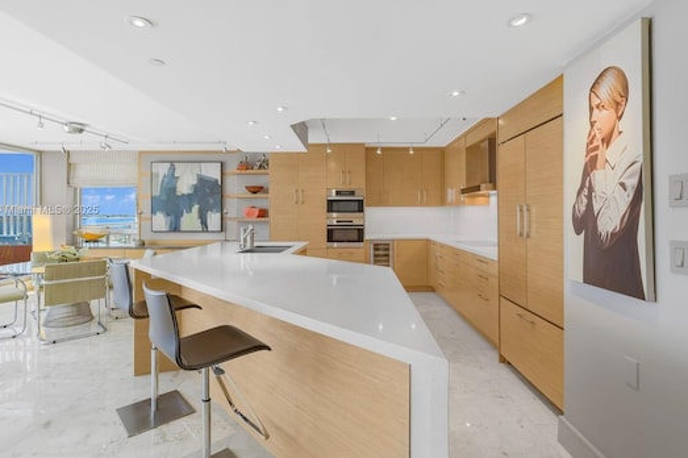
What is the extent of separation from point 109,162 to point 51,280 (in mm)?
3646

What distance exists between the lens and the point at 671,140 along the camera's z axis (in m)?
1.31

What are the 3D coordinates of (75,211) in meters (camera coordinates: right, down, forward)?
(-5.18, -0.37, 6.61)

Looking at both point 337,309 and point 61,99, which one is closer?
point 337,309

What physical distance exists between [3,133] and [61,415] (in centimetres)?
489

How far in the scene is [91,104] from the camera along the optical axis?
368 centimetres

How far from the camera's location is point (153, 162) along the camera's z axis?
6335 millimetres

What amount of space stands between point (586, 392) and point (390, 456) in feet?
4.48

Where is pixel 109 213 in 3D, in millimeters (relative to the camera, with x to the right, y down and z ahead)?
(-4570, -318, 6676)

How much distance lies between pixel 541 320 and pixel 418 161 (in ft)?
12.7

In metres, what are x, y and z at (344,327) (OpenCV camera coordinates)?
(0.00, 0.34, 1.19)

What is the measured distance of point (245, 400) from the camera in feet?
6.74

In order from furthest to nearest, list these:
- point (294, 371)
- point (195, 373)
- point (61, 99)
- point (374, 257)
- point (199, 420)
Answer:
1. point (374, 257)
2. point (61, 99)
3. point (195, 373)
4. point (199, 420)
5. point (294, 371)

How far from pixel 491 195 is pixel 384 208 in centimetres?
209

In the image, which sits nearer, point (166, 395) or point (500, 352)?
point (166, 395)

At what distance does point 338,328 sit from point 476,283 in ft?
9.65

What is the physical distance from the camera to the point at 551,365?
2.31 meters

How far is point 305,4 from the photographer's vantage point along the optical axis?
138 centimetres

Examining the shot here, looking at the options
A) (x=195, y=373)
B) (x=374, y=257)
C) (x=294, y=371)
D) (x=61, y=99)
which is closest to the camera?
(x=294, y=371)

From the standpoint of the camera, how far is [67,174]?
21.3ft

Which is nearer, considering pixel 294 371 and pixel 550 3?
pixel 550 3

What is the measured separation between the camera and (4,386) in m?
2.80

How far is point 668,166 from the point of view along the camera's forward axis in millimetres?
1333
